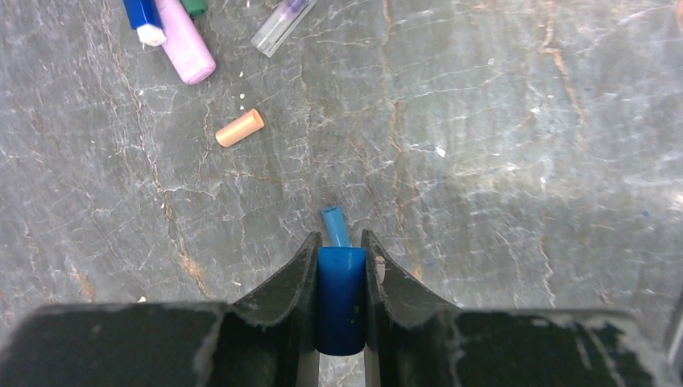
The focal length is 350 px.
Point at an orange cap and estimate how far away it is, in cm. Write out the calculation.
Pixel: (247, 124)
Endpoints: (218, 141), (260, 116)
Size in pixels = sqrt((260 - 218)**2 + (141 - 116)**2) = 49 px
Real size ~ 3.2 cm
Depth = focal length * real size / size in pixels = 350 * 3.2 / 49 = 22.9 cm
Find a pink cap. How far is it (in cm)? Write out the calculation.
Pixel: (186, 48)
Endpoints: (163, 49), (196, 30)
Size in pixels = sqrt((196 - 163)**2 + (49 - 30)**2) = 38 px
Real size ~ 2.3 cm
Depth = focal length * real size / size in pixels = 350 * 2.3 / 38 = 21.2 cm
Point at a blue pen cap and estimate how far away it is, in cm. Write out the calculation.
Pixel: (340, 342)
Endpoints: (341, 247), (341, 355)
Size in pixels = 355 - 247 = 108 px
Real size ~ 3.4 cm
Depth = focal length * real size / size in pixels = 350 * 3.4 / 108 = 11.0 cm
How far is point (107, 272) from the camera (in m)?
0.276
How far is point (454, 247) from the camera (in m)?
0.231
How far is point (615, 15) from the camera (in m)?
0.186
